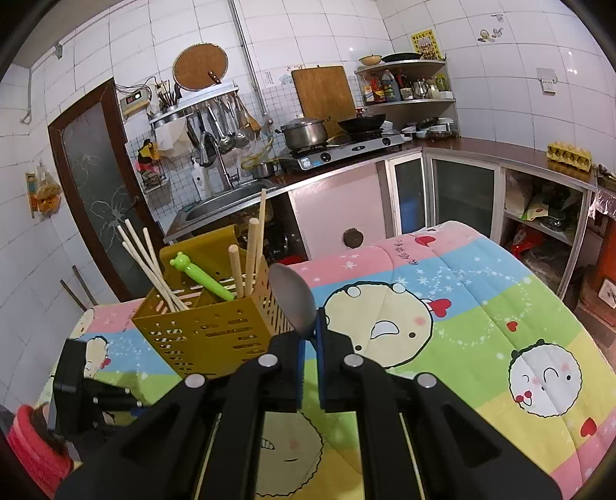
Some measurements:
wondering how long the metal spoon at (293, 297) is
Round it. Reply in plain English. Maybe 4 centimeters.
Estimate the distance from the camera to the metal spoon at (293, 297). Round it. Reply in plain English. The depth is 12 centimeters.
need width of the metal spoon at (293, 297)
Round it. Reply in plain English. Just about 2 centimeters.
